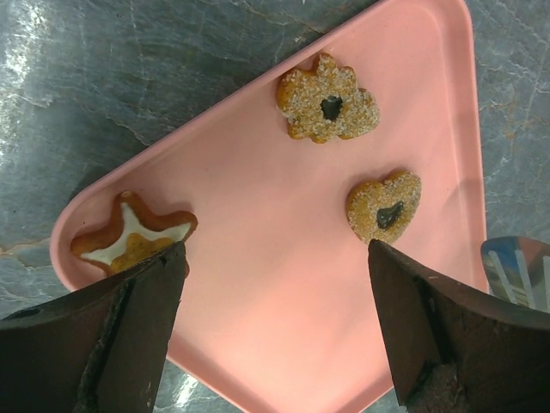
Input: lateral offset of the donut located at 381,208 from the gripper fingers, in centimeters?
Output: 6.1cm to the right
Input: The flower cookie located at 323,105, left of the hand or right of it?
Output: right
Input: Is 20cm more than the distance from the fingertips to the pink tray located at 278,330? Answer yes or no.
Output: yes
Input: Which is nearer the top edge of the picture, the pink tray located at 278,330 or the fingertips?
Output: the fingertips
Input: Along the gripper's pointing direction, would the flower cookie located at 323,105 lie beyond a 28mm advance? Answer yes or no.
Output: yes
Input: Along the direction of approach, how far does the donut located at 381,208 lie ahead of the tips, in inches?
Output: about 1.8in
